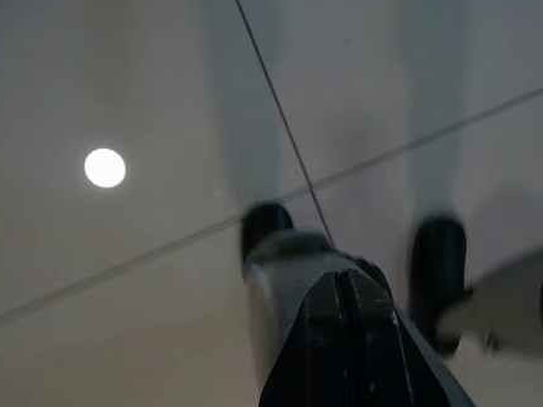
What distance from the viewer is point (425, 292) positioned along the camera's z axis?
59.5cm

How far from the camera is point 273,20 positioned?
58.9 cm

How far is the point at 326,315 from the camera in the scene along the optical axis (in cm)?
8.2

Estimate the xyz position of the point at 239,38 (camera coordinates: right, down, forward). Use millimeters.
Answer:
(-36, -189, 584)

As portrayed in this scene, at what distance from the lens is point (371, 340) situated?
77 millimetres

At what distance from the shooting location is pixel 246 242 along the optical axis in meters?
0.590

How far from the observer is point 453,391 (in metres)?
0.071

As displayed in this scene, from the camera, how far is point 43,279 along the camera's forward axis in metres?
0.589

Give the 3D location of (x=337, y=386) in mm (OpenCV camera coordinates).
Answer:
(9, 26, 69)

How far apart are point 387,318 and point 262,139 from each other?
526 mm

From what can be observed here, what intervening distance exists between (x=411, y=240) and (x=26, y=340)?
48.2 cm

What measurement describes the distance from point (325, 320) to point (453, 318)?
501 mm

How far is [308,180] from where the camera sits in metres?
0.612

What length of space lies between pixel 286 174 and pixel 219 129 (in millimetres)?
95

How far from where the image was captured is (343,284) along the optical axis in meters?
0.092

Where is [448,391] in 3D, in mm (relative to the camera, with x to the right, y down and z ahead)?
(26, 27, 70)

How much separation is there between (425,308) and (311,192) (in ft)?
0.652

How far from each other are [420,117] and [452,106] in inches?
1.81
